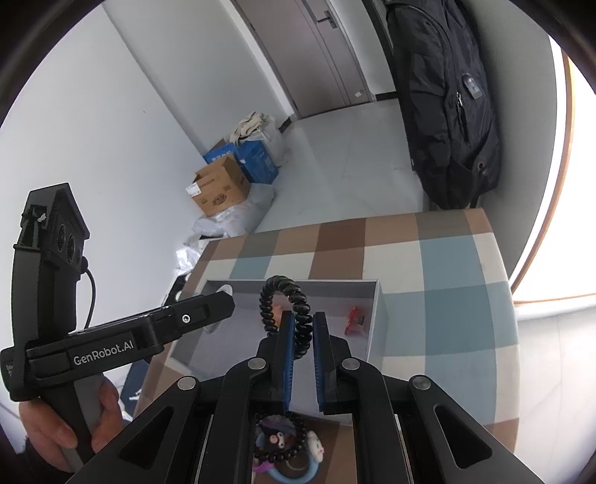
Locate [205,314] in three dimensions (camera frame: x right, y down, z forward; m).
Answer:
(-0.061, 0.034, 0.131)

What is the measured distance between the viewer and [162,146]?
944mm

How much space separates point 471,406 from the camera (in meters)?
0.112

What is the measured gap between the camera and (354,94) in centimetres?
184.5

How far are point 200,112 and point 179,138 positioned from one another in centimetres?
29.9

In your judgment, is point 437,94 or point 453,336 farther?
point 437,94

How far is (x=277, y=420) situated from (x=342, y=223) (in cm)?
24.1

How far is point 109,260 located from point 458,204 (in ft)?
3.955

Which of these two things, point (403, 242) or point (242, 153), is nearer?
point (403, 242)

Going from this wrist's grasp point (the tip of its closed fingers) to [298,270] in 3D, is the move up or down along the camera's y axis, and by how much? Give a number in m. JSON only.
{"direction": "up", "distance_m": 0.022}

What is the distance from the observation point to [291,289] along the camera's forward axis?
0.126 metres

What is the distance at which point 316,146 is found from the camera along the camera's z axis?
5.016ft

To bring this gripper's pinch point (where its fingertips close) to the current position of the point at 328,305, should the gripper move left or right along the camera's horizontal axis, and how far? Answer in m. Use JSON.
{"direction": "right", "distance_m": 0.020}

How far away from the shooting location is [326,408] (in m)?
0.063

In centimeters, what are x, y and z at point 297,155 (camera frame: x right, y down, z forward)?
(-4.5, -74.3, 153.9)

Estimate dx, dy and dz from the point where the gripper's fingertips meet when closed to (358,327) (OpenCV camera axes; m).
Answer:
(0.045, 0.022, 0.059)

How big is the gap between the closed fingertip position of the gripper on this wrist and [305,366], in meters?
0.090

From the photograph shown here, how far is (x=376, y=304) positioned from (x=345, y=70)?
240.3cm

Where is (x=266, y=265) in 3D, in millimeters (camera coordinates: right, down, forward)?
(-50, 8, 306)

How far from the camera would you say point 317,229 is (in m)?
0.310

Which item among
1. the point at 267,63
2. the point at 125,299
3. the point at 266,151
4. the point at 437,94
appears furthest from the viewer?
the point at 267,63

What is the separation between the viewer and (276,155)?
1.436 m

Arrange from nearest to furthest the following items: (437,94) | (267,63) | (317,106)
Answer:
(437,94) → (267,63) → (317,106)

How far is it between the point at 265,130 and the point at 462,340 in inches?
59.44

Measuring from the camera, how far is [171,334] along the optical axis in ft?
0.338

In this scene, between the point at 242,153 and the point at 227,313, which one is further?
the point at 242,153

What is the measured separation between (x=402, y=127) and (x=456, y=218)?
144.9 cm
